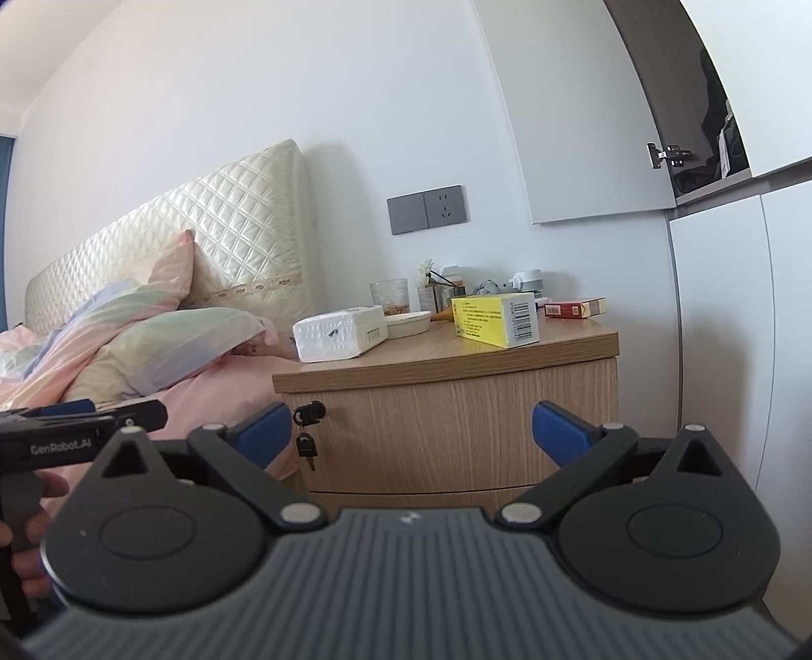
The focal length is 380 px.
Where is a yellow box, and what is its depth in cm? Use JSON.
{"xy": [494, 320], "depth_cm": 38.8}
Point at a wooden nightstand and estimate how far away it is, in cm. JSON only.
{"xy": [456, 356], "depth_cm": 38.8}
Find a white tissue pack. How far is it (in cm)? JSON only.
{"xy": [340, 335], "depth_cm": 46.4}
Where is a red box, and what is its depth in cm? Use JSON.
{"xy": [575, 307], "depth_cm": 48.2}
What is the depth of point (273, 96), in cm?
87.1
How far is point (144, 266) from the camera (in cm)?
79.2
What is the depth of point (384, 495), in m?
0.428
